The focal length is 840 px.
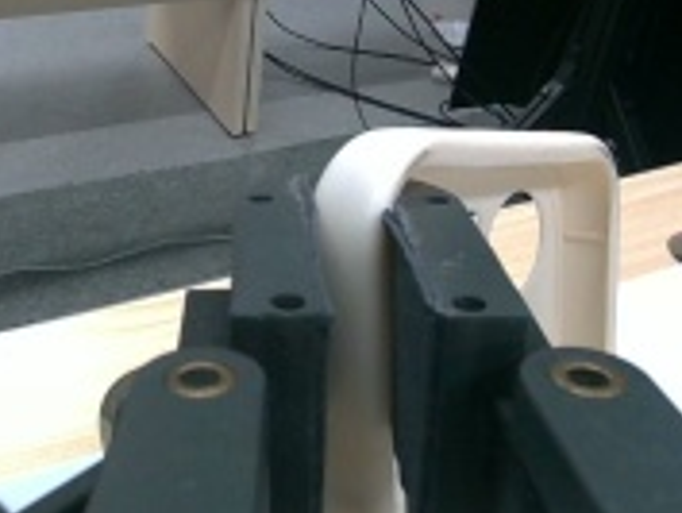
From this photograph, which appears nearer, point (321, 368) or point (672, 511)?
point (672, 511)

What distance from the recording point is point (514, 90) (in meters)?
1.598

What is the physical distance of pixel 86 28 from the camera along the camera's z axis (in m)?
2.152

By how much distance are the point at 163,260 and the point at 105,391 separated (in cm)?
110.7

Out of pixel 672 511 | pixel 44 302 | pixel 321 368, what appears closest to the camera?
pixel 672 511

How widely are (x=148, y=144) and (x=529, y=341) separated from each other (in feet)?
5.661

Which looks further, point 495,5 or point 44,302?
point 495,5

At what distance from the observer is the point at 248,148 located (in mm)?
1768

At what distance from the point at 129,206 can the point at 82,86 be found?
51.1 centimetres

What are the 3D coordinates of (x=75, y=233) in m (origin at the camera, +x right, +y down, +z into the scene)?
(-0.480, -0.042, 1.470)

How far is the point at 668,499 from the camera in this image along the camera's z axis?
60 mm

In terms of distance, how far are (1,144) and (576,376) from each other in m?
1.764

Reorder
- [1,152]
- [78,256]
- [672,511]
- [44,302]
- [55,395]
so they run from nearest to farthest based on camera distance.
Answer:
1. [672,511]
2. [55,395]
3. [44,302]
4. [78,256]
5. [1,152]

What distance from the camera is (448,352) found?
3.10 inches

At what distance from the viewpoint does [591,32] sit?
1455 millimetres

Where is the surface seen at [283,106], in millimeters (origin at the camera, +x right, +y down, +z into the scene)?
(-137, -353, 1926)

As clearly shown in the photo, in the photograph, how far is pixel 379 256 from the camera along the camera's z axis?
0.096 m

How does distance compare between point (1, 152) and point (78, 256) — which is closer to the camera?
point (78, 256)

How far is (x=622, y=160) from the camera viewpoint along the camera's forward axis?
59.95 inches

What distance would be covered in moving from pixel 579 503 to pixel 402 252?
1.37 inches

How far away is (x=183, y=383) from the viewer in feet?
0.236

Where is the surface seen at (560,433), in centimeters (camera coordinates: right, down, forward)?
(1.7, 1.3, 6.6)

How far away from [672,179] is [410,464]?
529 millimetres
